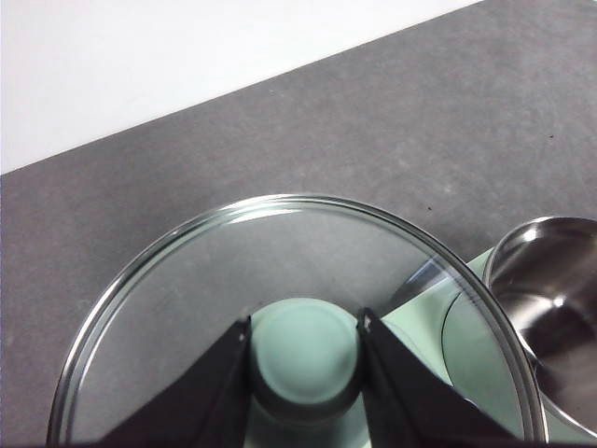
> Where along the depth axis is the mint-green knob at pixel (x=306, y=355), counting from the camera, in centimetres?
10.3 cm
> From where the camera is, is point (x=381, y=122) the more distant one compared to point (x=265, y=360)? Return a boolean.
True
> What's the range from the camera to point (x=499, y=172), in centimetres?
52.4 cm
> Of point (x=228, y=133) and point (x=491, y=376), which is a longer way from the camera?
Point (x=228, y=133)
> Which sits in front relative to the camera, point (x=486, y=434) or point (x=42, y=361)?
Point (x=486, y=434)
